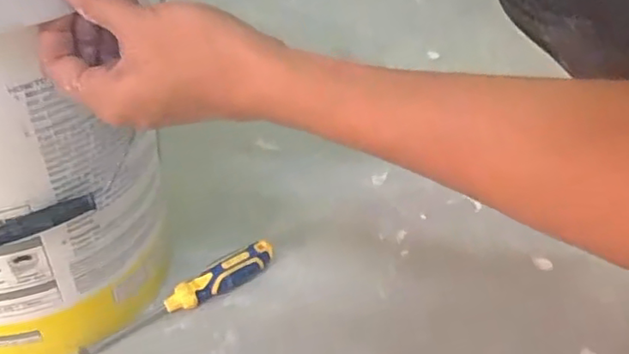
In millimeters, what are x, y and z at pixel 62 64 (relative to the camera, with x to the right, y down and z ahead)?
(-142, -63, 351)

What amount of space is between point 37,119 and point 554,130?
0.308m

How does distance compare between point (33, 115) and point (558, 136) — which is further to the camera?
point (33, 115)

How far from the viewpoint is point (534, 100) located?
0.910 ft

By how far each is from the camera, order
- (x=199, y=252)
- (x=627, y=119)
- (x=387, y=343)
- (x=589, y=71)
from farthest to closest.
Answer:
(x=199, y=252) > (x=387, y=343) > (x=589, y=71) > (x=627, y=119)

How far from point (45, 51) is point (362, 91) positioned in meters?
0.186

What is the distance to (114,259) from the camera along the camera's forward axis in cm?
50.7

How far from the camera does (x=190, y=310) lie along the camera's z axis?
585 millimetres

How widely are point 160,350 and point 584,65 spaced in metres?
0.448

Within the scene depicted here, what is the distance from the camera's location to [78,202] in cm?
43.3

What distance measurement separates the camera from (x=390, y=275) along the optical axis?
24.65 inches

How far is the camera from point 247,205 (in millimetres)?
694

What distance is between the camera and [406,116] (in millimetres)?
286

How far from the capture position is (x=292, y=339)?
0.570m

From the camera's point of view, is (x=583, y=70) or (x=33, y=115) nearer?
(x=33, y=115)

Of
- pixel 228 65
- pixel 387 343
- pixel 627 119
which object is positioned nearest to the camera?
pixel 627 119

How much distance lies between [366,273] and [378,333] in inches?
2.77

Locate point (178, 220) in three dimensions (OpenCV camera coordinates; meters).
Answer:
(-0.147, 0.047, 0.661)

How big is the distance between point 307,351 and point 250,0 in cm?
76.5

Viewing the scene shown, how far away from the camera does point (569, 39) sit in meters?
0.505

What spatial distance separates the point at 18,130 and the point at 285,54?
0.190 metres

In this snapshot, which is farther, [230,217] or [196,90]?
[230,217]

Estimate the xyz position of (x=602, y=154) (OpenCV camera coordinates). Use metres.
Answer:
(0.120, -0.009, 0.248)
